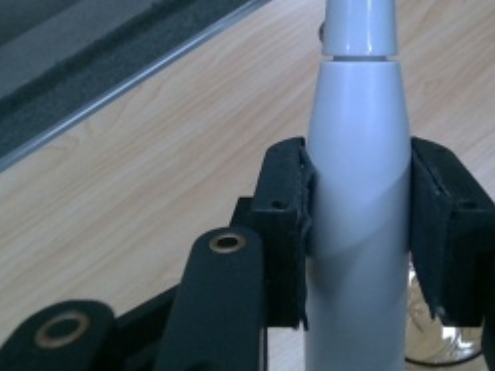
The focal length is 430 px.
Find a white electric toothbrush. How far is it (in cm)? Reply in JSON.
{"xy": [360, 144], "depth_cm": 8.9}
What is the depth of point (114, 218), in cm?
34.0
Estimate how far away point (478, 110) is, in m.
0.35
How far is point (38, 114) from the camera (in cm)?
120.2
